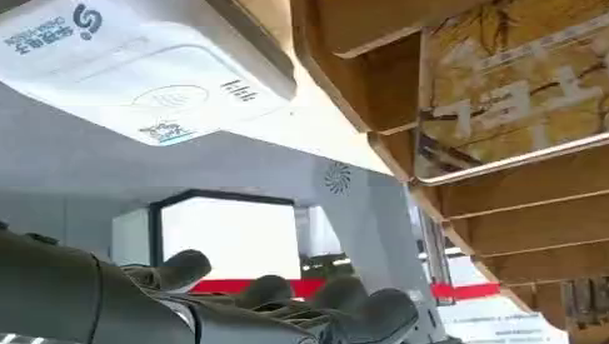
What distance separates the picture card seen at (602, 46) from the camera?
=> Approximately 86 millimeters.
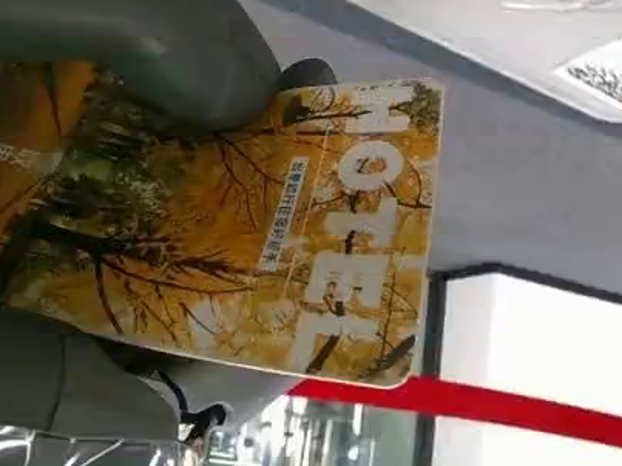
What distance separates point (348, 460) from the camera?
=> Approximately 3509 millimeters.
